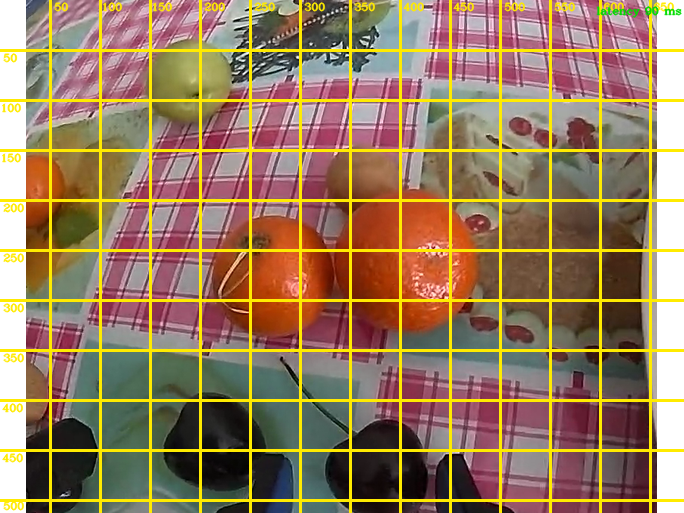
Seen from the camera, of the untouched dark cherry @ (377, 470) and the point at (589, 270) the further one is the point at (589, 270).
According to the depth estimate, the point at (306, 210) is 17.1 cm from the camera.
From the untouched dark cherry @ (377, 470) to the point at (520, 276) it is 7.8 cm.
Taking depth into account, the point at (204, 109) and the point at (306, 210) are 6.8 cm apart.
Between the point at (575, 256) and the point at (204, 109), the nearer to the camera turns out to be the point at (575, 256).
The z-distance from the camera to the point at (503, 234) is 15.1 cm.
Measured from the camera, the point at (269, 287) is 12.5 cm away.
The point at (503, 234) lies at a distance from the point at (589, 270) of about 3.2 cm.
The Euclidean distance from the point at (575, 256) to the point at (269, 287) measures 10.0 cm.
